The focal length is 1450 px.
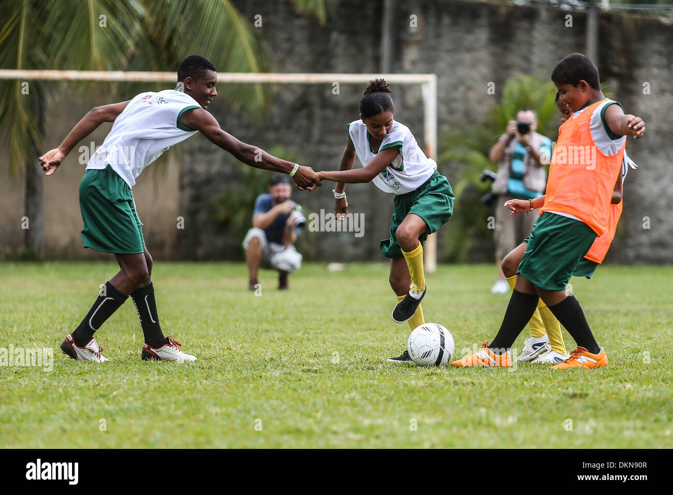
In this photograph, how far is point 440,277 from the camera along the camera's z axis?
69.5ft

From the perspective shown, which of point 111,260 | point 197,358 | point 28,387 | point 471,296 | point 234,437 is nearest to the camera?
point 234,437

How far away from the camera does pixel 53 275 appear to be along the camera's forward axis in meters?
20.0

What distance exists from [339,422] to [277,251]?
12.8m

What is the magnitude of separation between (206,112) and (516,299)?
205 cm

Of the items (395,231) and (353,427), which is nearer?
(353,427)

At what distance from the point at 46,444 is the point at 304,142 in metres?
23.2

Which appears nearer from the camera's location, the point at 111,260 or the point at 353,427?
the point at 353,427

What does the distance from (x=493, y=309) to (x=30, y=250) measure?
45.5 feet

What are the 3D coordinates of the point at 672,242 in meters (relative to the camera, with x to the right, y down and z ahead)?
(6.47, -0.09, 27.92)

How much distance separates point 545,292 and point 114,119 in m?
2.83

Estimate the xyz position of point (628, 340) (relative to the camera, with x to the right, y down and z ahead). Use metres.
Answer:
(1.99, 0.63, 9.87)

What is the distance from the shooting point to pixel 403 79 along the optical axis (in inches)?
829

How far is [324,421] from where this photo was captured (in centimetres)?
545

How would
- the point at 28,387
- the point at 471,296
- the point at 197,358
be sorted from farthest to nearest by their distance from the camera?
the point at 471,296, the point at 197,358, the point at 28,387

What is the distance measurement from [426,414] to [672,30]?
77.2ft

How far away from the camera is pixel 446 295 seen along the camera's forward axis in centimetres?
1620

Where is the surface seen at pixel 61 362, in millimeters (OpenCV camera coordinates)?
(-1542, 644, 8133)

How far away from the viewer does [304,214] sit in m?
27.0

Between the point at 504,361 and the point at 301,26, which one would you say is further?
the point at 301,26

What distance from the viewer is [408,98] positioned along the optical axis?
90.7 ft

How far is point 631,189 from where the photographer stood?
27.5 meters

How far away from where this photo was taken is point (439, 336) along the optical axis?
7973mm
